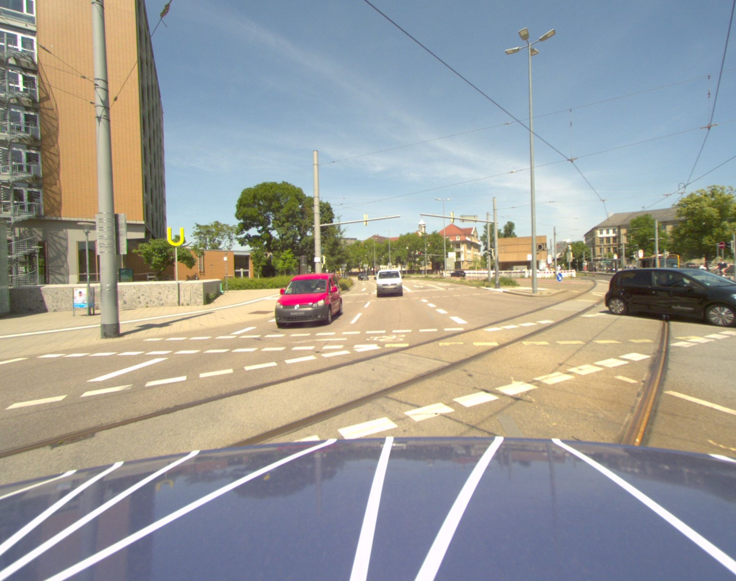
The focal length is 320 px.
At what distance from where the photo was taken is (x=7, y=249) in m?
16.0

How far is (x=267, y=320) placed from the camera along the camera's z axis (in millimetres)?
14528

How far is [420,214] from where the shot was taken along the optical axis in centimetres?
2429

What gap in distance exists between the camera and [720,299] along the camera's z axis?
7357 mm

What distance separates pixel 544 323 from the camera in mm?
9079

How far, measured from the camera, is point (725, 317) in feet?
23.9

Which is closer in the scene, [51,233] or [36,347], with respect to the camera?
[36,347]

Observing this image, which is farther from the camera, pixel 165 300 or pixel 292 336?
pixel 165 300

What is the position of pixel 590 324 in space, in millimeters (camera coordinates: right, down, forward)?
(6162, 925, 8544)

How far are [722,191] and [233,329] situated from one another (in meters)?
112

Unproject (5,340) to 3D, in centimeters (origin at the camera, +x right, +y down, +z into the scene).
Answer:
(-1088, 148, 1069)

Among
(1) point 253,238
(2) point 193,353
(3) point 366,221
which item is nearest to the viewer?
(2) point 193,353

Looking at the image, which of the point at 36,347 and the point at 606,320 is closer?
the point at 606,320

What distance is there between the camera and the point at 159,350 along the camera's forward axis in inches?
352

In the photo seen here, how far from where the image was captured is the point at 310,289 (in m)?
13.5

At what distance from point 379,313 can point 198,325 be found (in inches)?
283

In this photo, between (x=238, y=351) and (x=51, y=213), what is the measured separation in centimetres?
3807

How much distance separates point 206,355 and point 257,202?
61031 millimetres

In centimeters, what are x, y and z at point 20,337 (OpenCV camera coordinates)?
(-1091, 146, 1116)

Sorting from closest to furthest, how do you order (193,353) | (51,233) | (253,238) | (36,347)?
1. (193,353)
2. (36,347)
3. (51,233)
4. (253,238)

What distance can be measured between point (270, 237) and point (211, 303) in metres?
45.5

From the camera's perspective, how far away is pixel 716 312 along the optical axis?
7.33m

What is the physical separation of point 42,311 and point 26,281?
759 inches
